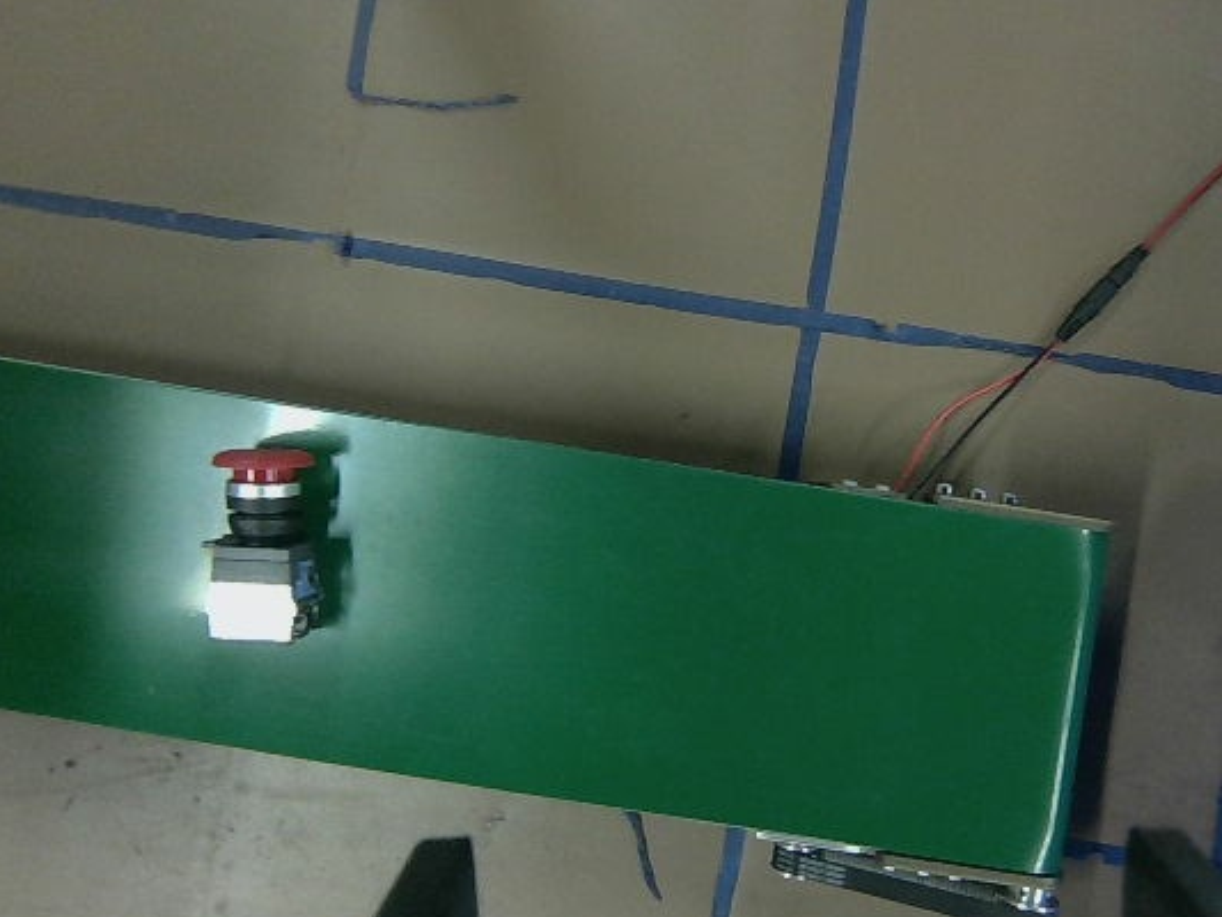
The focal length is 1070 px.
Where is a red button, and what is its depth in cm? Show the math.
Pixel: (255, 464)
Edges: (216, 466), (310, 466)
Span in the image = 310 - 216 = 94 px
Actual span: about 3.8 cm
Distance from the camera = focal length * actual span / span in the image = 1070 * 3.8 / 94 = 43.3 cm
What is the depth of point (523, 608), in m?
0.455
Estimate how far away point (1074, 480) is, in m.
0.526
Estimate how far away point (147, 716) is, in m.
0.452
